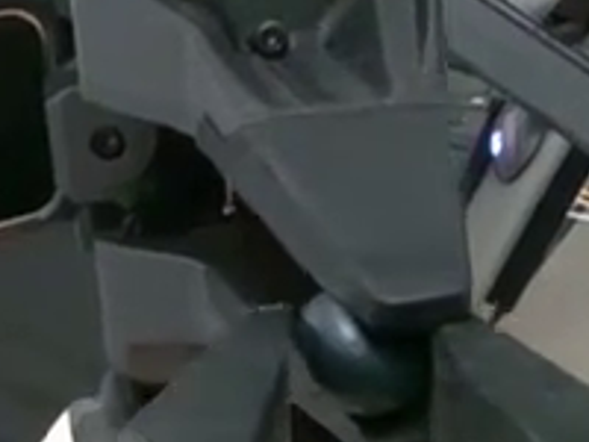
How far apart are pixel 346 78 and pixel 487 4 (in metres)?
0.39

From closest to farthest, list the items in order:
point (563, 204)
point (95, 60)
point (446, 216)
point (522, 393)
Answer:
point (522, 393), point (446, 216), point (95, 60), point (563, 204)

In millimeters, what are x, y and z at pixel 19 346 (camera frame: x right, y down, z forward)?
(-937, 423, 3246)

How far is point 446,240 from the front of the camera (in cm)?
10.9

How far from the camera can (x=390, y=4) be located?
142 mm

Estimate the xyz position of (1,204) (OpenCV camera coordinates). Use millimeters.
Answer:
(-55, -3, 177)

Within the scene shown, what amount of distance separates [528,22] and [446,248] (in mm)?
421

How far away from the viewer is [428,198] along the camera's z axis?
0.372ft

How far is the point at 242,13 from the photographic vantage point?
14.2 cm

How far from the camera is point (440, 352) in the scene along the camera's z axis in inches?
3.77

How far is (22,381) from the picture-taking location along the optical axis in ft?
10.52

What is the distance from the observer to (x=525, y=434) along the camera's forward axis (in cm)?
7.5

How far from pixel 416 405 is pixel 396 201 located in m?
0.02

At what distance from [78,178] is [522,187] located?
0.83m

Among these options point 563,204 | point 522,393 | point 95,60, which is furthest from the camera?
point 563,204

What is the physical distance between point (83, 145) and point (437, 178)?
0.07 meters

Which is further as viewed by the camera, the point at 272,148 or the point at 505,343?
the point at 272,148

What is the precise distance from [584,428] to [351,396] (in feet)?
0.12

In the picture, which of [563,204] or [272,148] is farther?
[563,204]

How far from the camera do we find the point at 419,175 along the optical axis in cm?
11.6

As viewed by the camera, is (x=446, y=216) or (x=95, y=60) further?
(x=95, y=60)

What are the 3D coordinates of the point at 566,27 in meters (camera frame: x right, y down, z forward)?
(0.270, -0.192, 0.943)

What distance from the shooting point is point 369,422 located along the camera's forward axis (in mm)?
109
